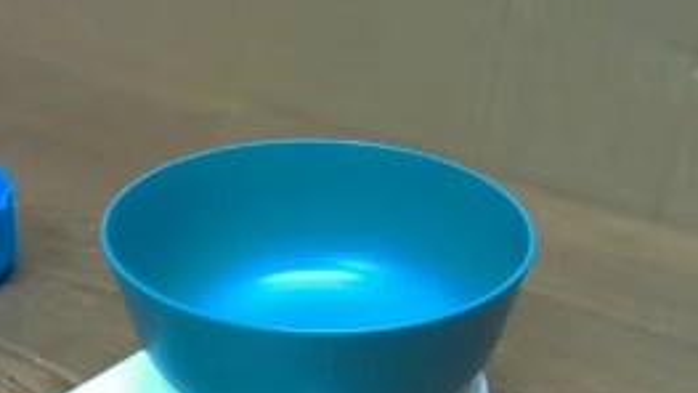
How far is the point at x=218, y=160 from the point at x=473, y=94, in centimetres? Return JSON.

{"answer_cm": 31.7}

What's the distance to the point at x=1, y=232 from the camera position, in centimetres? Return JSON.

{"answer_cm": 48.0}

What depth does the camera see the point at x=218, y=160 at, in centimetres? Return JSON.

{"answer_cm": 40.5}

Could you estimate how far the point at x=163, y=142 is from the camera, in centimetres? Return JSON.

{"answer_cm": 70.2}

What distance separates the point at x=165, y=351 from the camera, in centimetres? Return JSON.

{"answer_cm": 30.7}

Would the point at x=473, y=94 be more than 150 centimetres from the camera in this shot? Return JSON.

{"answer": false}

